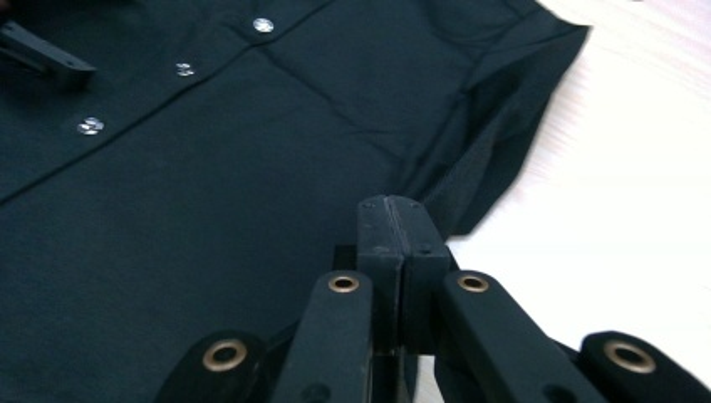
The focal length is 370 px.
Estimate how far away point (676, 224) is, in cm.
20.7
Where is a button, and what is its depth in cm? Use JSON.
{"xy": [89, 126], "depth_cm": 20.6}
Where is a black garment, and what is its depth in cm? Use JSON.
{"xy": [178, 214], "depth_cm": 18.7}
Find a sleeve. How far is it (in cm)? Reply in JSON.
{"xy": [522, 68], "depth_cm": 25.4}
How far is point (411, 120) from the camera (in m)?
0.230
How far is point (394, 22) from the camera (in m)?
0.273
